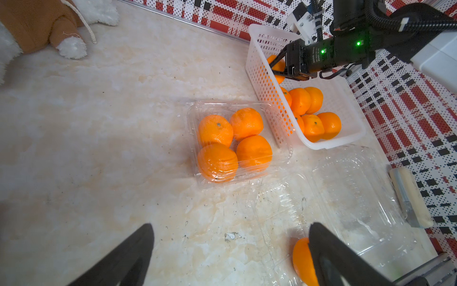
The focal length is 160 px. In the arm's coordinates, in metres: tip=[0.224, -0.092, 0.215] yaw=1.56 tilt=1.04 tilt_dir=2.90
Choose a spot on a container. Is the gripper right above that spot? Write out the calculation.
Container: at (202, 108)
Going straight down, the gripper lands at: (184, 238)
Error right in the image ≈ 0.005 m
Error up in the image ≈ 0.249 m
Image right, in the arm's axes = (cos(yaw), sin(yaw)) = (cos(1.56), sin(1.56)) = (0.011, 1.000)
Image up, in the arm's axes = (-sin(yaw), cos(yaw)) = (-1.000, 0.011)
Move = error right * image right + error up * image up = 0.005 * (0.011, 1.000) + 0.249 * (-1.000, 0.011) = (-0.249, 0.008) m
Goal = tip + move = (0.224, -0.092) + (-0.249, 0.008) = (-0.025, -0.084) m
Distance to move = sqrt((-0.249)^2 + 0.008^2) = 0.249 m
Lined up (within 0.02 m)? 0.249 >= 0.02, so no
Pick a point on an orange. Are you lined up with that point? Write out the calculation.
Orange: at (246, 121)
Going straight down, the gripper lands at: (184, 238)
Error right in the image ≈ 0.089 m
Error up in the image ≈ 0.196 m
Image right, in the arm's axes = (cos(yaw), sin(yaw)) = (cos(1.56), sin(1.56)) = (0.011, 1.000)
Image up, in the arm's axes = (-sin(yaw), cos(yaw)) = (-1.000, 0.011)
Move = error right * image right + error up * image up = 0.089 * (0.011, 1.000) + 0.196 * (-1.000, 0.011) = (-0.195, 0.091) m
Goal = tip + move = (0.224, -0.092) + (-0.195, 0.091) = (0.029, -0.001) m
Distance to move = sqrt((-0.195)^2 + 0.091^2) = 0.215 m
Lined up (within 0.02 m)? 0.215 >= 0.02, so no
